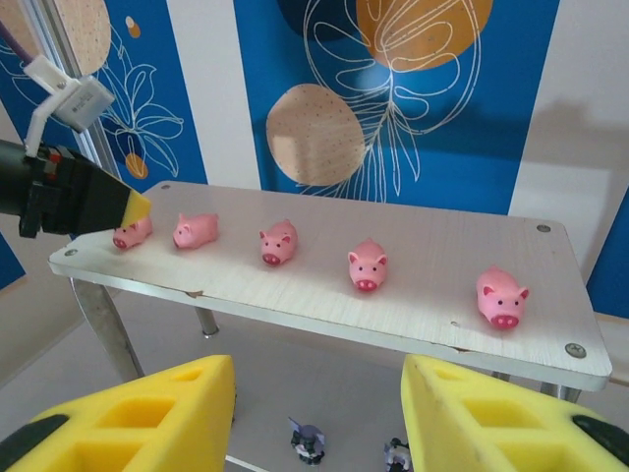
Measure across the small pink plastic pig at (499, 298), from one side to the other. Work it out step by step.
Physical size ≈ 3.5 cm
Opposite edges: (485, 316), (515, 280)
Size in the image = √((515 - 485)² + (316 - 280)²) = 47 px
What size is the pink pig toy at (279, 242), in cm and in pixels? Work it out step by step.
Physical size ≈ 3.7 cm
Opposite edges: (261, 251), (297, 235)
Size in the image = √((297 - 261)² + (251 - 235)²) = 39 px
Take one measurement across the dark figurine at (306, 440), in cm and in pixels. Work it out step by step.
Physical size ≈ 3.9 cm
Opposite edges: (291, 442), (323, 439)
Size in the image = √((323 - 291)² + (442 - 439)²) = 32 px
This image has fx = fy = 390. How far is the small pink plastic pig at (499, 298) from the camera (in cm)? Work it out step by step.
Depth = focal length × physical size / size in the image = 390 × 3.5 / 47 = 29.0 cm
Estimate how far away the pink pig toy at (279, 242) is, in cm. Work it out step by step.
Depth = focal length × physical size / size in the image = 390 × 3.7 / 39 = 37.0 cm
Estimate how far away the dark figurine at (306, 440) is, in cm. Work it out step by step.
Depth = focal length × physical size / size in the image = 390 × 3.9 / 32 = 47.5 cm
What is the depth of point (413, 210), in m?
0.427
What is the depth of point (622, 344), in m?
0.589
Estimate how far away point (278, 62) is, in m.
0.570
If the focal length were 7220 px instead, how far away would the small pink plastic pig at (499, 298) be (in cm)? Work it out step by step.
Depth = focal length × physical size / size in the image = 7220 × 3.5 / 47 = 537.7 cm
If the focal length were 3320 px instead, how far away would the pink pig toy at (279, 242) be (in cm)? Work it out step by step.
Depth = focal length × physical size / size in the image = 3320 × 3.7 / 39 = 315.0 cm
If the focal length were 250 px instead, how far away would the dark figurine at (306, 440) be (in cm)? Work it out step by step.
Depth = focal length × physical size / size in the image = 250 × 3.9 / 32 = 30.5 cm
